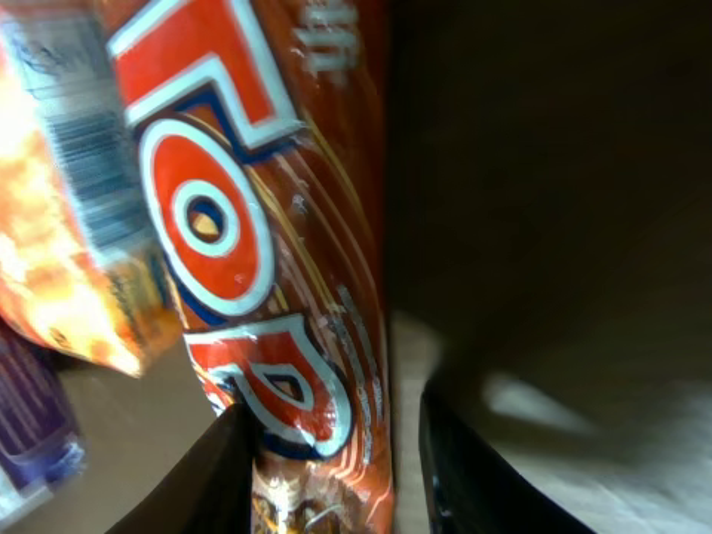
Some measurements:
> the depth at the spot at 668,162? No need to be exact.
approx. 0.06 m
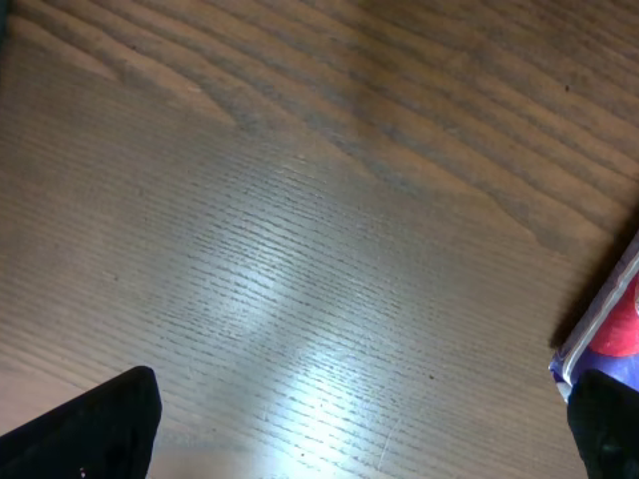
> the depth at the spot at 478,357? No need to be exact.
approx. 0.23 m
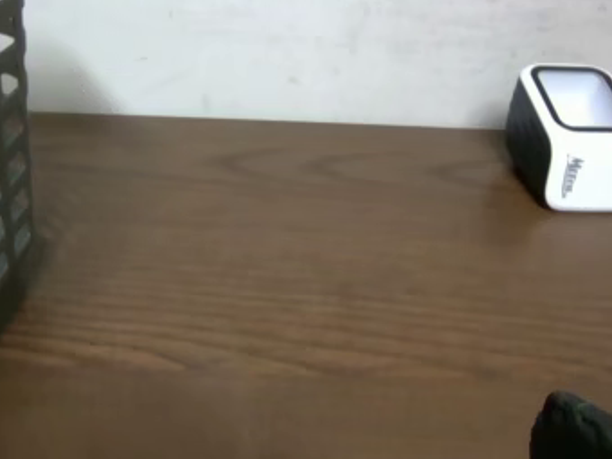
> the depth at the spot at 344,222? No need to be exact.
approx. 0.46 m
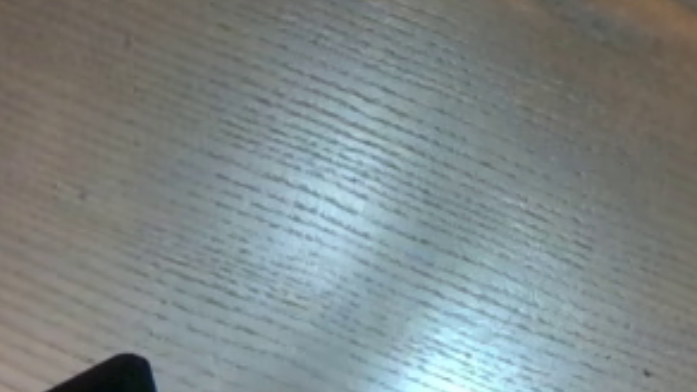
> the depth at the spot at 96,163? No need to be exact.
approx. 0.25 m
